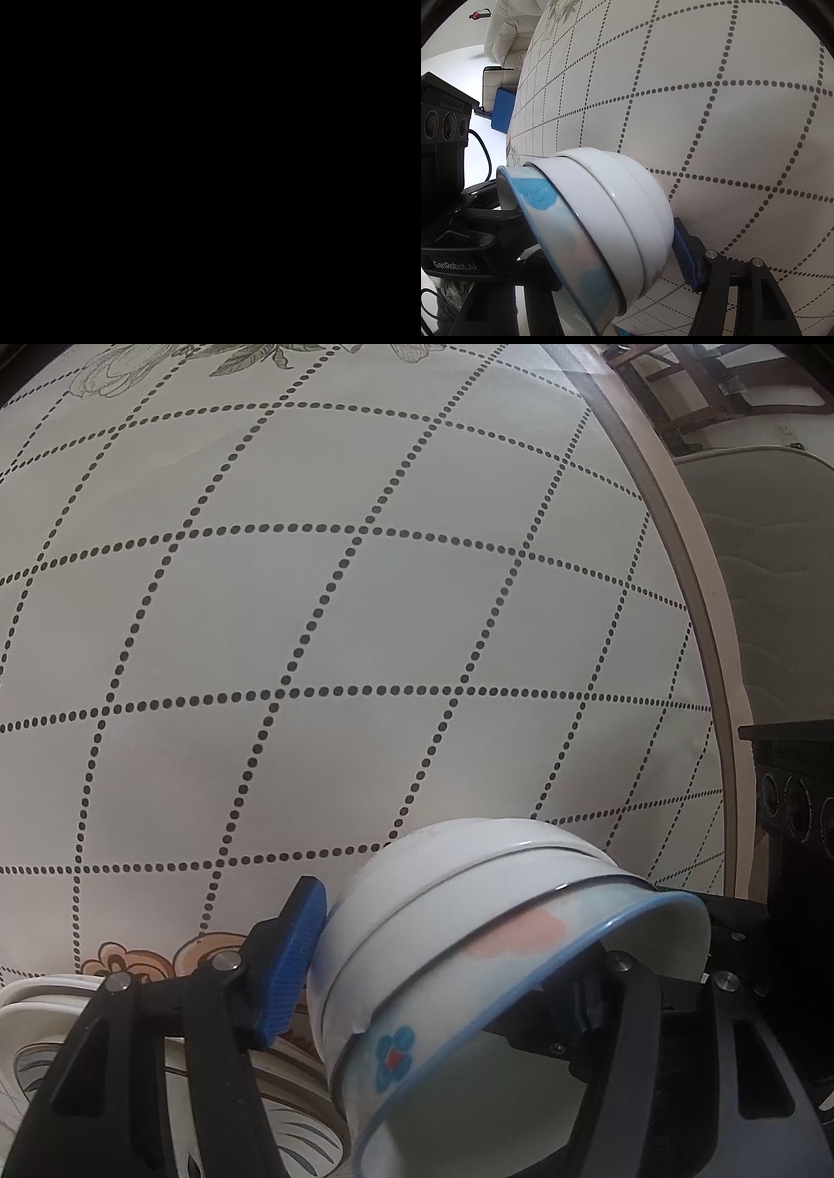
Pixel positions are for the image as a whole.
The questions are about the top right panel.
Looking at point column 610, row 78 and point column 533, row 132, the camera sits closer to point column 610, row 78.
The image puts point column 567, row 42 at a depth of 0.159 m.
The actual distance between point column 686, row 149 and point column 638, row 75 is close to 0.064 m.
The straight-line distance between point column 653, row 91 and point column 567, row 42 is 0.149 m.
